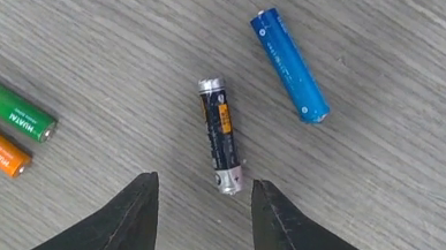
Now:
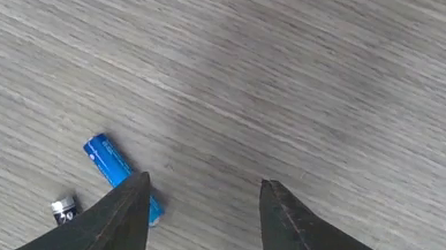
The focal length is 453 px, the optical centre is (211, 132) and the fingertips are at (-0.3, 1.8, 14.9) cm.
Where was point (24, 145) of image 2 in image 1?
[172, 13]
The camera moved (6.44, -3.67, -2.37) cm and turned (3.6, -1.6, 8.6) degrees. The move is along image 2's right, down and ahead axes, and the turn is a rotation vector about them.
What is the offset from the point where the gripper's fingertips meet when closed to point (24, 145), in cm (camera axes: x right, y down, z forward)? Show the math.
Match in image 1: (172, 13)
Lens distortion: small
Without the rotation = (172, 13) rotated by (-3.6, 1.6, -8.6) degrees = (170, 49)
Disparity in x = 170 - 24 = 146 px
Pixels from centre = 170 - 211 = -41 px
Depth = (focal length × move right - pixels from centre × move ahead) / disparity = (453 × 6.44 - (-41) × (-2.37)) / 146 = (2917.32 - 97.17) / 146 = 2820.15 / 146 = 19.3 cm
Right of the camera = (x - centre x) × depth / focal length = (24 - 211) × 19.3 / 453 = -8.0 cm
Down from the camera = (y - centre y) × depth / focal length = (145 - 132) × 19.3 / 453 = 0.6 cm
Offset = (right, down, depth) - fingertips = (-8.0, 0.6, 19.3) - (-0.3, 1.8, 14.9) = (-7.7, -1.2, 4.4) cm
Between the fingers? no
